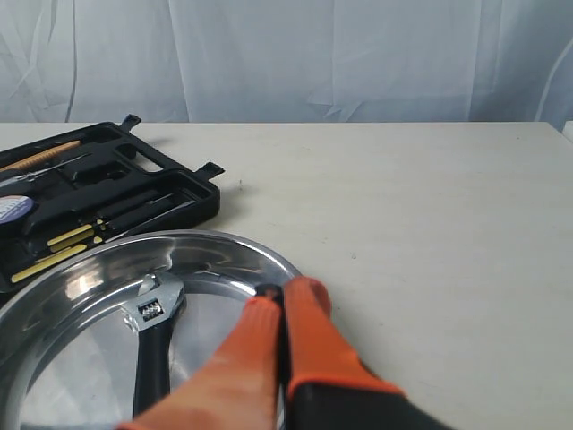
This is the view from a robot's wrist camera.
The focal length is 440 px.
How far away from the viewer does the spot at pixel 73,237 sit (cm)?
42.8 cm.
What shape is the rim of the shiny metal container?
Its rim is round.
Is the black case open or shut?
The black case is open, with its contents showing.
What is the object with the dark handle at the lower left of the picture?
It is an adjustable wrench.
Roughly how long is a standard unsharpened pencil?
About 19 centimetres
